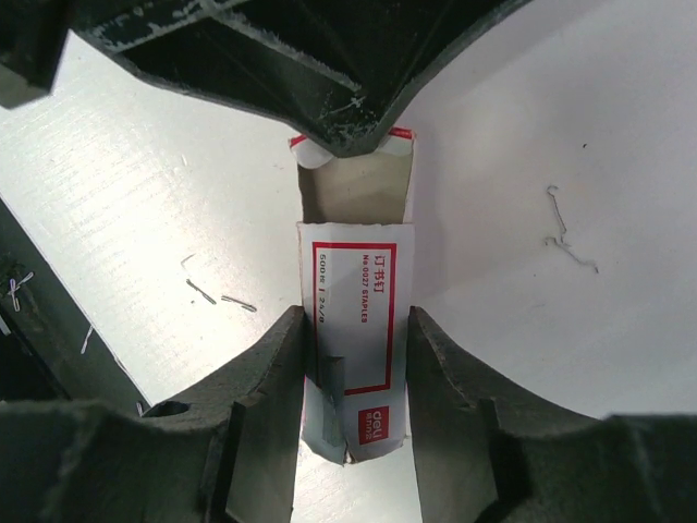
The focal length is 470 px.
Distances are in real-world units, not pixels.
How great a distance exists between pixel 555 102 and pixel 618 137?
0.078 feet

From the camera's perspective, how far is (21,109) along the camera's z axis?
0.152 meters

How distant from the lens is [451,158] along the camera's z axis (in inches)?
5.98

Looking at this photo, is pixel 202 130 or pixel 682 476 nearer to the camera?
pixel 682 476

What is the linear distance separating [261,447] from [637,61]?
16.1 centimetres

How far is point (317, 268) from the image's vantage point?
0.132m

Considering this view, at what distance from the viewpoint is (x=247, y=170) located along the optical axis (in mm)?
153

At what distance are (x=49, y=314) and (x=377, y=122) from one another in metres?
0.132

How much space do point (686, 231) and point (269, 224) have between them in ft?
0.460

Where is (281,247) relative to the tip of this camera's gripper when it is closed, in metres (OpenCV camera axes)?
(-0.025, -0.022, 0.006)

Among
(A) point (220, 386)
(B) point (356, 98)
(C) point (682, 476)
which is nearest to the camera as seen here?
(C) point (682, 476)

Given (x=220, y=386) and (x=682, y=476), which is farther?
(x=220, y=386)

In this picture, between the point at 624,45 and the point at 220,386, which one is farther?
the point at 624,45

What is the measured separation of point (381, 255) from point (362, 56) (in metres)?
0.055

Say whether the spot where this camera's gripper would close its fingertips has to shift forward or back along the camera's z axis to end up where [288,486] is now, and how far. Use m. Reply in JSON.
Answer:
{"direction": "back", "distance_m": 0.044}

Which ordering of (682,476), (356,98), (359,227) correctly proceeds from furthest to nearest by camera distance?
1. (359,227)
2. (356,98)
3. (682,476)

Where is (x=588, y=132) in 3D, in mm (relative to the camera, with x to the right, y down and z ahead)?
(79, -42, 150)

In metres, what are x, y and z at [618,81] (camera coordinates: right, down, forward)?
(0.088, -0.059, 0.148)

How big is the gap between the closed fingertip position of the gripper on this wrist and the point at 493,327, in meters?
0.048

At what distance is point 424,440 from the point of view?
0.106m

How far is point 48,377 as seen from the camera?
0.551ft

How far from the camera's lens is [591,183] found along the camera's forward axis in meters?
0.152

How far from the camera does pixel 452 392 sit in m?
0.081

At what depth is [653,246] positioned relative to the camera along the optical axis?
0.154 meters

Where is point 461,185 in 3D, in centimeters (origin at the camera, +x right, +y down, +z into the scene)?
(3.7, -2.5, 15.3)

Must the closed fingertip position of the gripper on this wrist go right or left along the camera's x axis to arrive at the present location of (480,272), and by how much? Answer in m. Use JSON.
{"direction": "right", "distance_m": 0.042}

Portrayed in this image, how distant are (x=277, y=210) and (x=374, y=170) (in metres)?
0.037
